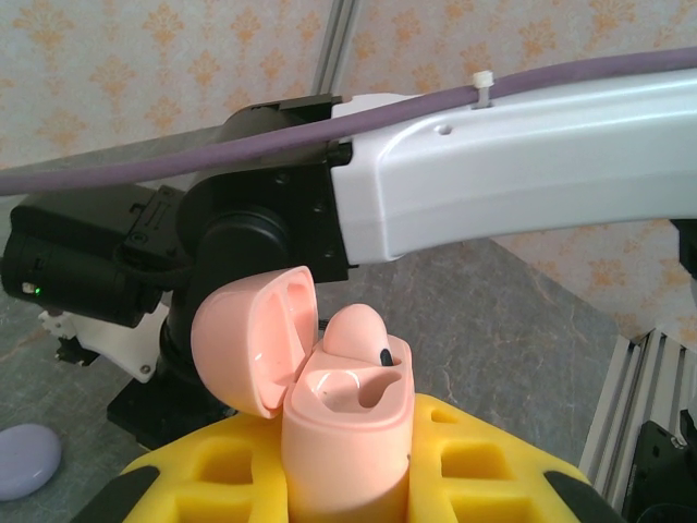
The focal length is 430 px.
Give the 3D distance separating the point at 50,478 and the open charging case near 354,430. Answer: About 35 centimeters
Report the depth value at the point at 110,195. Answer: About 20 centimeters
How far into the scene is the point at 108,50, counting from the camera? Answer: About 54 centimeters
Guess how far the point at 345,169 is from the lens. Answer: About 15 centimeters
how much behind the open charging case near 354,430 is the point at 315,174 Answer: About 9 centimeters
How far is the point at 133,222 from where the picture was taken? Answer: About 19 centimeters
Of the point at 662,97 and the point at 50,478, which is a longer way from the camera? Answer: The point at 50,478
